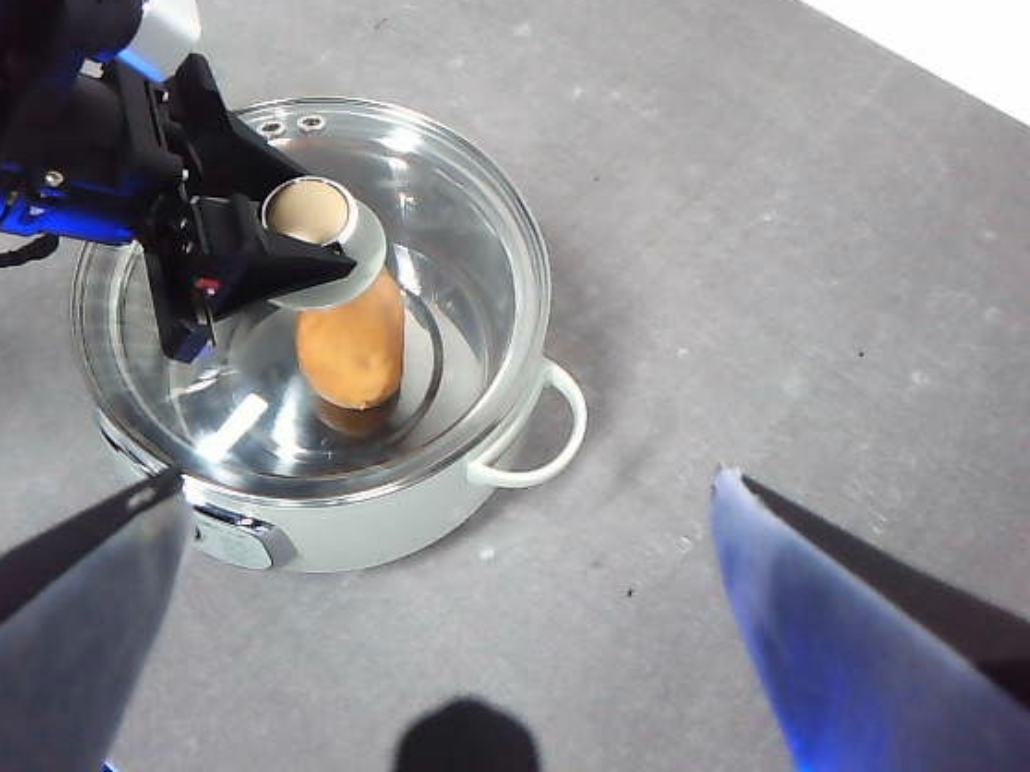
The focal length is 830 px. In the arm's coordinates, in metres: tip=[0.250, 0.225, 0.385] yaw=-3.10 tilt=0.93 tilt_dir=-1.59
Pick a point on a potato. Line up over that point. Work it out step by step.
Potato: at (351, 349)
Spot straight below the gripper: (384, 742)
Gap right in the image ≈ -0.030 m
Gap up in the image ≈ 0.176 m
Image right, in the arm's axes = (cos(yaw), sin(yaw)) = (cos(-3.10), sin(-3.10)) = (-0.999, -0.042)
Image up, in the arm's axes = (-sin(yaw), cos(yaw)) = (0.042, -0.999)
Move = gap right × image right + gap up × image up = -0.030 × (-0.999, -0.042) + 0.176 × (0.042, -0.999) = (0.037, -0.175) m
Target = tip + move = (0.250, 0.225) + (0.037, -0.175) = (0.287, 0.050) m
Length of the move = √(0.037² + (-0.175)²) = 0.179 m
Lined up already (within 0.02 m)? 0.179 ≥ 0.02, so no
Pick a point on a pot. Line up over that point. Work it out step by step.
Pot: at (405, 516)
Spot straight below the gripper: (384, 742)
Gap right in the image ≈ 0.003 m
Gap up in the image ≈ 0.089 m
Image right, in the arm's axes = (cos(yaw), sin(yaw)) = (cos(-3.10), sin(-3.10)) = (-0.999, -0.042)
Image up, in the arm's axes = (-sin(yaw), cos(yaw)) = (0.042, -0.999)
Move = gap right × image right + gap up × image up = 0.003 × (-0.999, -0.042) + 0.089 × (0.042, -0.999) = (0.001, -0.089) m
Target = tip + move = (0.250, 0.225) + (0.001, -0.089) = (0.251, 0.136) m
Length of the move = √(0.001² + (-0.089)²) = 0.089 m
Lined up already (within 0.02 m)? 0.089 ≥ 0.02, so no
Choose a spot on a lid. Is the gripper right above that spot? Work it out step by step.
Lid: at (458, 239)
Spot straight below the gripper: (384, 742)
Gap right in the image ≈ 0.028 m
Gap up in the image ≈ 0.255 m
Image right, in the arm's axes = (cos(yaw), sin(yaw)) = (cos(-3.10), sin(-3.10)) = (-0.999, -0.042)
Image up, in the arm's axes = (-sin(yaw), cos(yaw)) = (0.042, -0.999)
Move = gap right × image right + gap up × image up = 0.028 × (-0.999, -0.042) + 0.255 × (0.042, -0.999) = (-0.017, -0.256) m
Target = tip + move = (0.250, 0.225) + (-0.017, -0.256) = (0.233, -0.031) m
Length of the move = √((-0.017)² + (-0.256)²) = 0.257 m
Lined up (within 0.02 m)? 0.257 ≥ 0.02, so no
